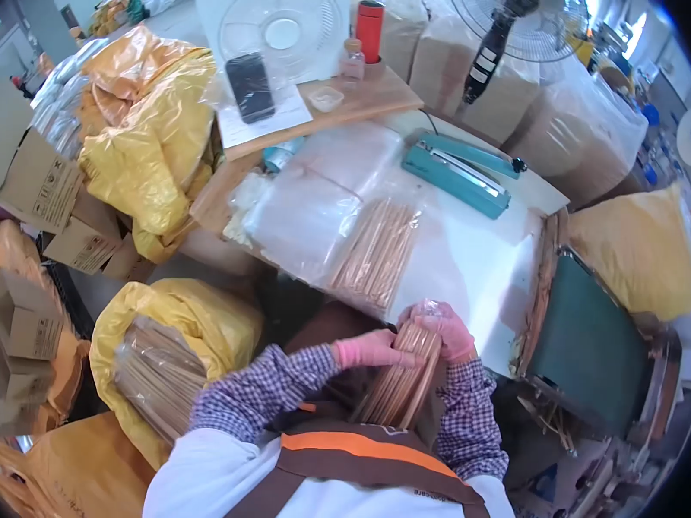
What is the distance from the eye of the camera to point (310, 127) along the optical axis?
22.01 inches

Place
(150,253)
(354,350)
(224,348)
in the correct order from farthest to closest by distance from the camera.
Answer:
(150,253) → (224,348) → (354,350)

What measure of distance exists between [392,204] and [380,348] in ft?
1.158

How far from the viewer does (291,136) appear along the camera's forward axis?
1.824 feet

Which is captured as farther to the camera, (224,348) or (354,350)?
(224,348)

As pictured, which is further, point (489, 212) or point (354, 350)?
point (489, 212)

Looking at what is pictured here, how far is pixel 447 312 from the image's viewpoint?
402 millimetres

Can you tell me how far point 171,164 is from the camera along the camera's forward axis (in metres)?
0.575

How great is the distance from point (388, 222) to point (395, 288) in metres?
0.148

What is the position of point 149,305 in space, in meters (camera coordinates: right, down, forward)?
(-0.358, 0.089, 0.389)

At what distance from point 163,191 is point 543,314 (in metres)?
1.035

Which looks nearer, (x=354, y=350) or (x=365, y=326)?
(x=354, y=350)

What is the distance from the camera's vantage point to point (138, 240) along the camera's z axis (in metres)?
0.687

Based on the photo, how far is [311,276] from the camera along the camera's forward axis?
578 millimetres

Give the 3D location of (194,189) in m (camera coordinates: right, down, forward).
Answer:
(-0.428, -0.197, 0.652)

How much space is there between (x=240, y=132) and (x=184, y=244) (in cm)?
45.9

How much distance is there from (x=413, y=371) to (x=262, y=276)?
72.3 centimetres

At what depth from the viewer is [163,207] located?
565mm

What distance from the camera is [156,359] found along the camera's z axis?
447 mm

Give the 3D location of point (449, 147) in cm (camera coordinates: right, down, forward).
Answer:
(27.4, -28.5, 60.9)

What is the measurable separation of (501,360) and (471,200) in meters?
0.430

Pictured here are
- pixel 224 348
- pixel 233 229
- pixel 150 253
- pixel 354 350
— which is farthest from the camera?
pixel 150 253

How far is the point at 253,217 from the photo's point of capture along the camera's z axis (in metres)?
0.599
